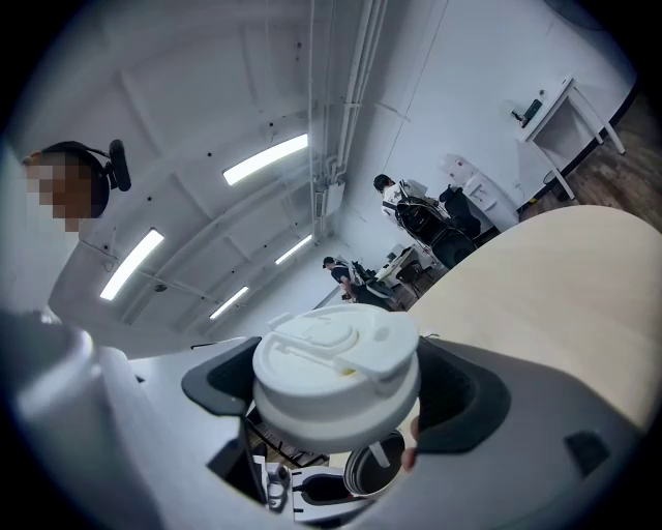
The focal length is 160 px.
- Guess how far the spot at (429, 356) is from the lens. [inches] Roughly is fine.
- 3 in
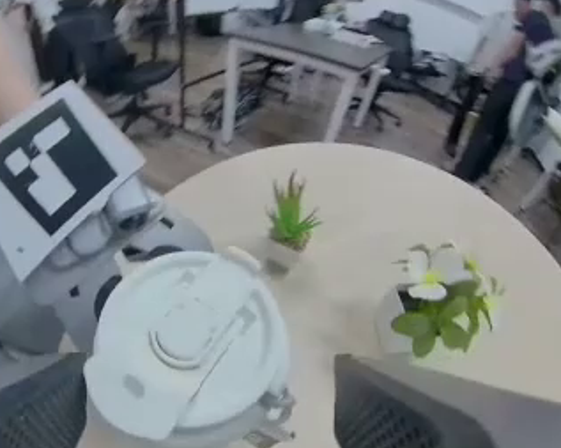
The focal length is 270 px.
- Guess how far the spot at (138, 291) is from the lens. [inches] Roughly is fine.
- 4 in
